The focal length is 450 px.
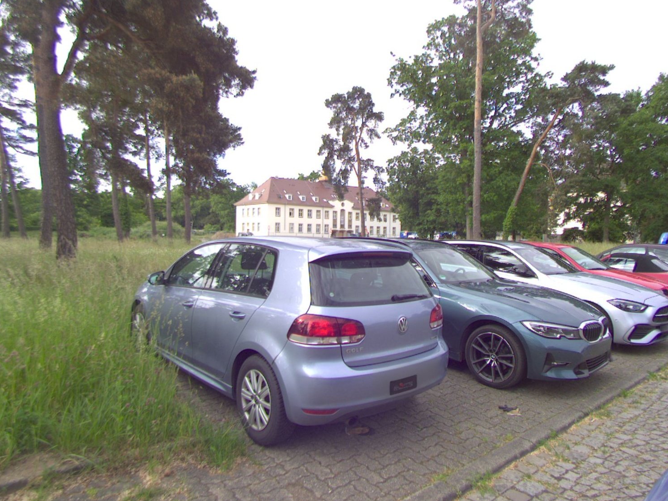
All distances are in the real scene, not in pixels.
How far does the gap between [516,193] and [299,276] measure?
50546mm

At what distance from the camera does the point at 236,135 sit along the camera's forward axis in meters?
9.00

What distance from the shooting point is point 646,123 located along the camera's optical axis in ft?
167

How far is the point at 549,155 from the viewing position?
48603 mm

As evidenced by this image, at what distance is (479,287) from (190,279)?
3.12 meters

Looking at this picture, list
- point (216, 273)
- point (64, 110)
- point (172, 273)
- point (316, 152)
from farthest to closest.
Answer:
point (316, 152) → point (64, 110) → point (172, 273) → point (216, 273)

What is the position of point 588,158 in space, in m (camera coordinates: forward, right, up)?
(46.85, 26.63, 9.31)

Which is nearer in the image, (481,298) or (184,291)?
(184,291)

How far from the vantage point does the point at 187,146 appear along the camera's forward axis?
816 centimetres

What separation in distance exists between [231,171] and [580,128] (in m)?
37.4

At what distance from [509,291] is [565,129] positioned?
5096 cm

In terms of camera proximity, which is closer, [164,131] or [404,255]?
[404,255]

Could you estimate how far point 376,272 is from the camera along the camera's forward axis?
12.6 ft

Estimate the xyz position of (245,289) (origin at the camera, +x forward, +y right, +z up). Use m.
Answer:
(3.63, -0.72, -0.30)

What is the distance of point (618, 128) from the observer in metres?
57.1

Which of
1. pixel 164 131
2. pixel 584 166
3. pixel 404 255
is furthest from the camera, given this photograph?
pixel 584 166

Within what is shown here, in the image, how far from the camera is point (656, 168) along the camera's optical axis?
62318mm

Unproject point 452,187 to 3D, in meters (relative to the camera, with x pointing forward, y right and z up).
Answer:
(52.27, 13.90, 7.12)

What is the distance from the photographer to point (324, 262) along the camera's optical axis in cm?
325

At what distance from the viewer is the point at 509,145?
52967 mm

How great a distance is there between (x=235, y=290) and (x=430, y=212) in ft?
242

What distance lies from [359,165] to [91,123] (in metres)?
52.7

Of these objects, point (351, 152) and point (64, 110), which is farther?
point (351, 152)
